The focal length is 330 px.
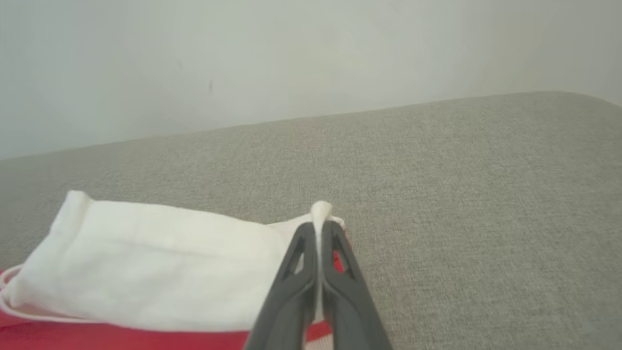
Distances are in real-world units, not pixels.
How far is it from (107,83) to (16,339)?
1.407ft

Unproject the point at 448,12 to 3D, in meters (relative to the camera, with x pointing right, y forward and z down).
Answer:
(0.175, 0.428, -0.206)

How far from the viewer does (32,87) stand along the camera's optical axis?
0.514 metres

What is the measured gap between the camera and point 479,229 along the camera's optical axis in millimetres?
186

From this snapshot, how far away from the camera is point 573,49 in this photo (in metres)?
0.434

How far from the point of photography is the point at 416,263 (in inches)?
6.71

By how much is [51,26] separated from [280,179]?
434 millimetres

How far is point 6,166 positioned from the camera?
0.403 m

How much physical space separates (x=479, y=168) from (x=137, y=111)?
491 millimetres

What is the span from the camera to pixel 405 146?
28.6cm

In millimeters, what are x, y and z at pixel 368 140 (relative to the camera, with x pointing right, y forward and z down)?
(54, 306, -32)

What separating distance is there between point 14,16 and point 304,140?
451 mm

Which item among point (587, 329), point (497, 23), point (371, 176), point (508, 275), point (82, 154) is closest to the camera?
point (587, 329)

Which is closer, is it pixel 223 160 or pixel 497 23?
pixel 223 160

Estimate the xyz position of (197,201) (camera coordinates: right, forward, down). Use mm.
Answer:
(-86, 251, 20)

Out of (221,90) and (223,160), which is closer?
(223,160)

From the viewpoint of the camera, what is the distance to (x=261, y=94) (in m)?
0.498

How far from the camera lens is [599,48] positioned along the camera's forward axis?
429 millimetres

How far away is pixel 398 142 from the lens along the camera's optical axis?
0.965 ft

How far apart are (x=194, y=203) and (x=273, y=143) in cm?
10.6

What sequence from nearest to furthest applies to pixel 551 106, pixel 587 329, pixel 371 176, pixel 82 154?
pixel 587 329 → pixel 371 176 → pixel 551 106 → pixel 82 154

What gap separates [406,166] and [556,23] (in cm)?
35.0

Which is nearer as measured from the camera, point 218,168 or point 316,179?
point 316,179
